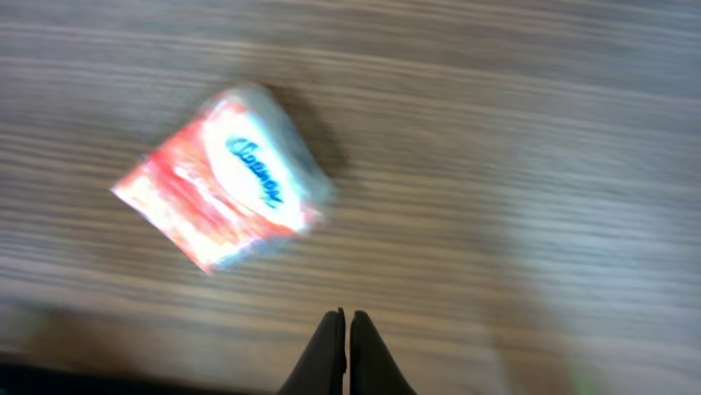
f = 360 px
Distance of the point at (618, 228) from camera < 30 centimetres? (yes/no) yes
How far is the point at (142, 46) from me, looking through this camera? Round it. Approximately 13 centimetres.
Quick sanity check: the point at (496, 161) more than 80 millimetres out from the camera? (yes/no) yes
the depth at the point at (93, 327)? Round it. The point at (93, 327) sits about 25 centimetres away.
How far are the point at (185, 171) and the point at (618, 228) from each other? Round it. approx 19 centimetres
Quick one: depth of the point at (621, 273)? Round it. Somewhere near 17 centimetres.
